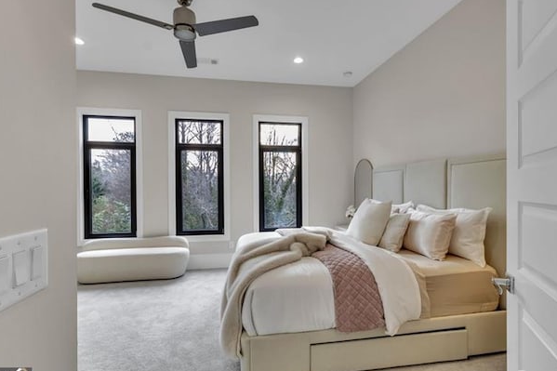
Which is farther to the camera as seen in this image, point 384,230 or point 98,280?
point 98,280

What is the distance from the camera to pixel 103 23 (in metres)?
2.95

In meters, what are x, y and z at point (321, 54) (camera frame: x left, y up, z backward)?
(-0.54, 1.67, -3.74)

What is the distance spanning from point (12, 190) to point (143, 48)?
3634 mm

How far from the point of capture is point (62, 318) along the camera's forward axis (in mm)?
672

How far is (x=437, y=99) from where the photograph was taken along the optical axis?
3.09 m

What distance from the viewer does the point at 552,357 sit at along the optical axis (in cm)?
73

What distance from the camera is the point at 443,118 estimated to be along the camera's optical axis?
119 inches

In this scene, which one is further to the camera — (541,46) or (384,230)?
(384,230)

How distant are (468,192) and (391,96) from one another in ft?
5.96

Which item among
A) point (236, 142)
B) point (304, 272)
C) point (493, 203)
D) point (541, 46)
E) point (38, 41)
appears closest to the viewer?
point (38, 41)

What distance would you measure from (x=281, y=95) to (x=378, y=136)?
168 centimetres

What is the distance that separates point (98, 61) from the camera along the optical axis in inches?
151

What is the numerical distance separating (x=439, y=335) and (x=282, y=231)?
170 cm

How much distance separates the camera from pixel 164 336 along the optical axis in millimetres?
2436

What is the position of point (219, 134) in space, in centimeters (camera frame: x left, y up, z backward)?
(94, 82, -464)

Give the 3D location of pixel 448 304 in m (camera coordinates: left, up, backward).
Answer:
(-1.22, -0.85, -2.10)

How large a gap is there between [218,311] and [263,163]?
8.17 ft

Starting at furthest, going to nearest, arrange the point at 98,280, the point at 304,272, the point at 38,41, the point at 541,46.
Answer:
the point at 98,280
the point at 304,272
the point at 541,46
the point at 38,41

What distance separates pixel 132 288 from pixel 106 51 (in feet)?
9.70

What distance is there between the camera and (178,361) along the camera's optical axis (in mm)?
2091

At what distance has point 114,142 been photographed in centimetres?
428

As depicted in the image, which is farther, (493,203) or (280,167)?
(280,167)
